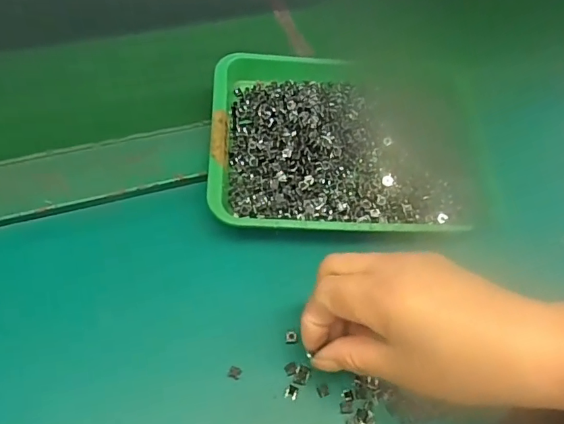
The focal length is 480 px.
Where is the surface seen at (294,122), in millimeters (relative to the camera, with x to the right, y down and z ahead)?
(10, -70, 378)

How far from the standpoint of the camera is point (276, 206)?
0.345 meters

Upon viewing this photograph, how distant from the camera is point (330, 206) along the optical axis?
1.153 ft

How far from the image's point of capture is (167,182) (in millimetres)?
365

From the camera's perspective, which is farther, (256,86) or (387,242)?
(256,86)

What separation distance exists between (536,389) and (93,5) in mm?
533

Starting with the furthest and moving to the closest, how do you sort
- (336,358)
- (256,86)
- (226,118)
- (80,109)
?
(80,109) > (256,86) > (226,118) > (336,358)

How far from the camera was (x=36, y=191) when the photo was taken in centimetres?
34.8

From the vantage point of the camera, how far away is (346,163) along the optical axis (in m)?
0.379

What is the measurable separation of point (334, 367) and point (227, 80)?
258 mm

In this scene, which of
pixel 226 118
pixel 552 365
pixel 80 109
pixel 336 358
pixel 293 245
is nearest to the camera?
pixel 552 365

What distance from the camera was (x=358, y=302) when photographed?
234 mm

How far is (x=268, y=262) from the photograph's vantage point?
13.17 inches

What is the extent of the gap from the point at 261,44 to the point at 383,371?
1.446 feet

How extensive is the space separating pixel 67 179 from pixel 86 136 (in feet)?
0.604

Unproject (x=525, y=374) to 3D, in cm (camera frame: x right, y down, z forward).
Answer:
(10.6, 7.1, 21.0)

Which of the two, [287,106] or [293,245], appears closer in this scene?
[293,245]

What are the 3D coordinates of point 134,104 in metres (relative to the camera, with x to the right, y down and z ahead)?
(-0.166, -0.121, 0.544)

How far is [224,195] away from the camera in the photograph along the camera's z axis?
0.357 meters

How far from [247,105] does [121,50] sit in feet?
0.721

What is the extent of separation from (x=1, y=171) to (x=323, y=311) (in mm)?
259

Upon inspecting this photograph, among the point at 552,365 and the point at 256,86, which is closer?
the point at 552,365

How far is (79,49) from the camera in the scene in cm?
52.0
